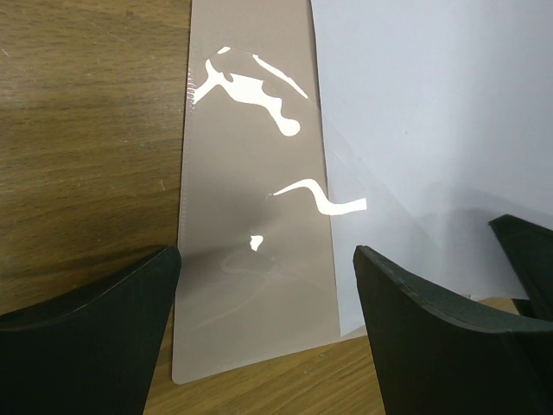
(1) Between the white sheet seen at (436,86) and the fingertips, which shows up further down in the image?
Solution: The fingertips are further down in the image.
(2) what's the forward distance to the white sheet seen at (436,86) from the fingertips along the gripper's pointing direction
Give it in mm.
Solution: Along the gripper's pointing direction, the white sheet seen at (436,86) lies ahead of the fingertips by 129 mm.
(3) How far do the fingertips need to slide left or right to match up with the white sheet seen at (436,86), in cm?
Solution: For the fingers to line up with the white sheet seen at (436,86), the hand should shift 11.3 cm right.
